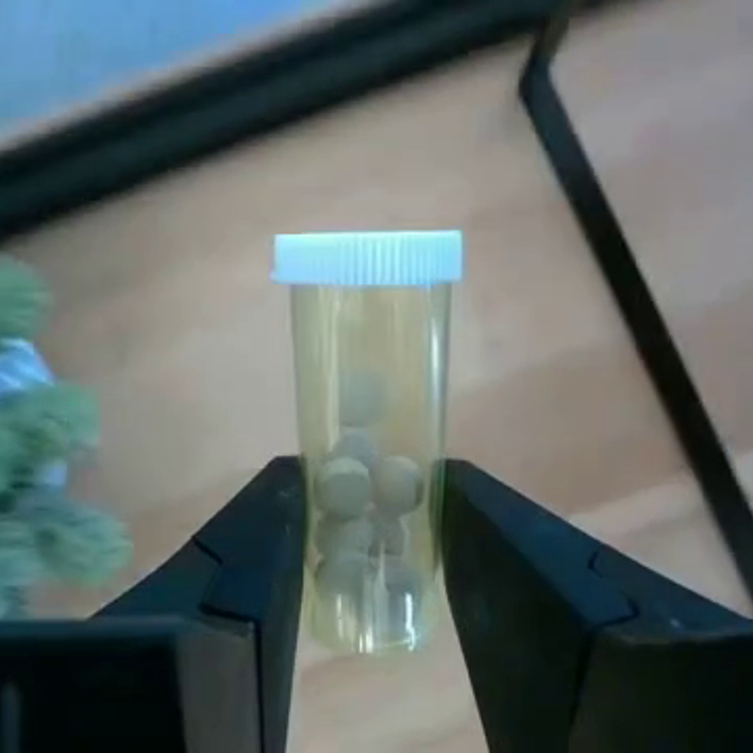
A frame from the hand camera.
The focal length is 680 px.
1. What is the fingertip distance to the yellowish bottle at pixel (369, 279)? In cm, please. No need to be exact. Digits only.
4
